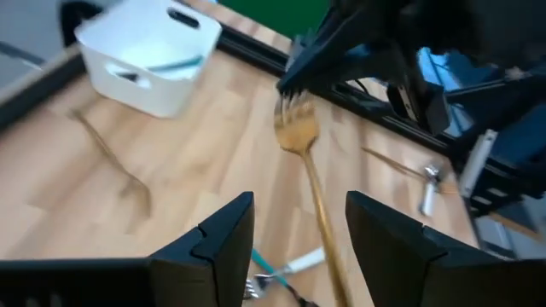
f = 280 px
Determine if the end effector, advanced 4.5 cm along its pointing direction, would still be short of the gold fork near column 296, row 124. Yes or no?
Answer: yes
